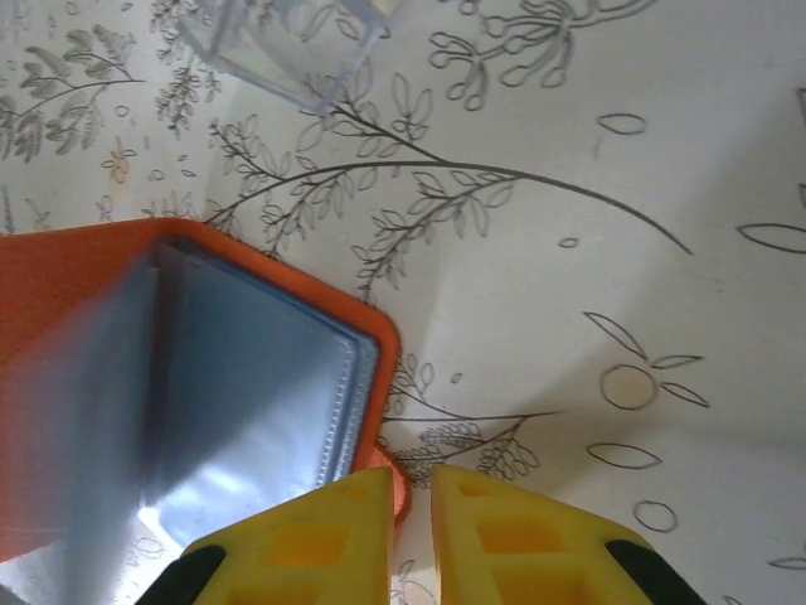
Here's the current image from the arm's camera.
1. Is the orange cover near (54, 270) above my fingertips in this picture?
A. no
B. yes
B. yes
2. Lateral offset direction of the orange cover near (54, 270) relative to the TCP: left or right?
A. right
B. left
B. left
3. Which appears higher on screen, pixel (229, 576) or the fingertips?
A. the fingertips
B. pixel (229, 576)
A. the fingertips
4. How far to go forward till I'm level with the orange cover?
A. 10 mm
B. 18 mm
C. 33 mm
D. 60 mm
C. 33 mm
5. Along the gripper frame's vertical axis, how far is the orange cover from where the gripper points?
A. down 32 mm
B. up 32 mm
B. up 32 mm
